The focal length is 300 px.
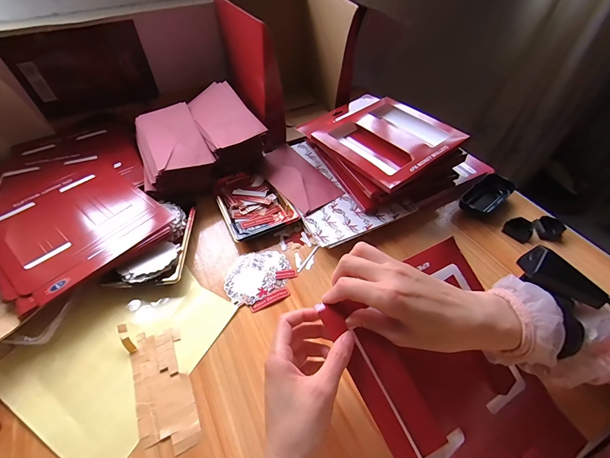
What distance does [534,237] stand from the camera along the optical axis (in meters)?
0.489

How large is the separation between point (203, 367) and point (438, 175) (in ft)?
1.593

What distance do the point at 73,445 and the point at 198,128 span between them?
0.482 meters

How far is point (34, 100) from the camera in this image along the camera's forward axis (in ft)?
1.942

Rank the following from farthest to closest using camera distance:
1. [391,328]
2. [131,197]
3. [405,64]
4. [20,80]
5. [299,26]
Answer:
[405,64], [299,26], [20,80], [131,197], [391,328]

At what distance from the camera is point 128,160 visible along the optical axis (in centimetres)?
58.3

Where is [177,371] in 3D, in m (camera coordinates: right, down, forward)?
(-0.153, 0.170, 0.363)

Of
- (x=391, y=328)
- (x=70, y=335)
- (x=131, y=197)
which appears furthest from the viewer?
(x=131, y=197)

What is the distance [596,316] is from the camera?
0.942ft

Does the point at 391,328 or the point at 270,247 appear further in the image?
the point at 270,247

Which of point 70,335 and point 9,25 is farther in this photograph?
point 9,25

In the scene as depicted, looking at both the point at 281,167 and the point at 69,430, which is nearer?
the point at 69,430

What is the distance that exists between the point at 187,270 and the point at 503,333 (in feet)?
1.314

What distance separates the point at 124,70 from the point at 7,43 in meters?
0.179

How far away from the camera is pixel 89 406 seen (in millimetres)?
340

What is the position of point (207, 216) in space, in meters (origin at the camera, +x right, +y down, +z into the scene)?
(-0.171, -0.023, 0.530)

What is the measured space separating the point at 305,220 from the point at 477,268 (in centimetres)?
27.2

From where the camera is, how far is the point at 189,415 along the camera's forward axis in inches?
13.13

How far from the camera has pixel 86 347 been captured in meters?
0.382

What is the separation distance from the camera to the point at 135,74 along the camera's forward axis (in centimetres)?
64.4

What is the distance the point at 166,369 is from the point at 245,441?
125 mm

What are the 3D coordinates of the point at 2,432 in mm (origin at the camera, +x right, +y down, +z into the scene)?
(-326, 219, 325)

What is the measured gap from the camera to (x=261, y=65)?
1.756ft
